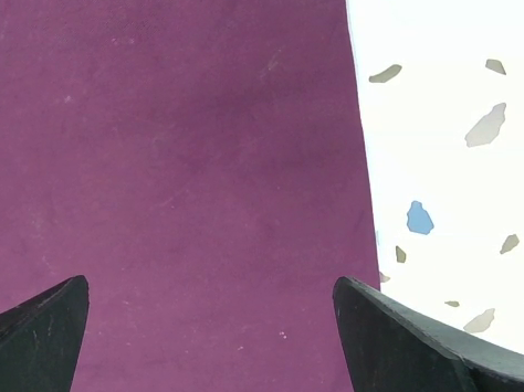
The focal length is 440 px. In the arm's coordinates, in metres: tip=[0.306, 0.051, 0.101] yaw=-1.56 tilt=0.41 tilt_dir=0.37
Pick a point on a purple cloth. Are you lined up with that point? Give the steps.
Purple cloth: pixel (140, 128)
Going straight down, the gripper lands at: (238, 186)
Error right in the picture ≈ -0.050 m
Error up in the picture ≈ 0.030 m
Picture right, in the arm's axes = (cos(yaw), sin(yaw)) = (cos(-1.56), sin(-1.56)) = (0.011, -1.000)
Picture up, in the arm's axes = (-sin(yaw), cos(yaw)) = (1.000, 0.011)
Move = error right × picture right + error up × picture up = -0.050 × (0.011, -1.000) + 0.030 × (1.000, 0.011) = (0.029, 0.050) m
Goal = tip + move = (0.306, 0.051) + (0.029, 0.050) = (0.335, 0.101) m
Length of the move = √(0.029² + 0.050²) = 0.058 m
Lined up (within 0.02 m)? 0.058 ≥ 0.02, so no
